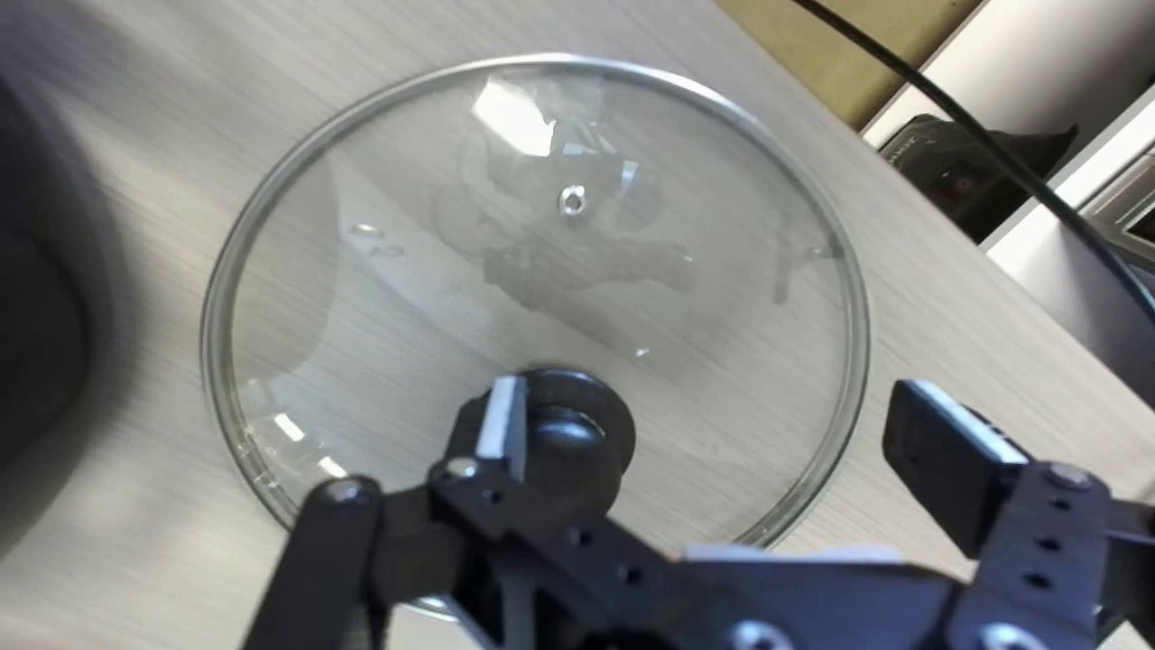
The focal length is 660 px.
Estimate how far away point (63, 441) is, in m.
0.255
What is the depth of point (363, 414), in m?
0.254
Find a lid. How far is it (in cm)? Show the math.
Position in the image: (539, 213)
Opposite edges: (215, 273), (866, 321)
Size in the image = sqrt((866 - 215)**2 + (321 - 273)**2) = 653 px
Real size ~ 22.8 cm
Depth = focal length * real size / size in the image = 660 * 22.8 / 653 = 23.0 cm
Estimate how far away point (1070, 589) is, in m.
0.082
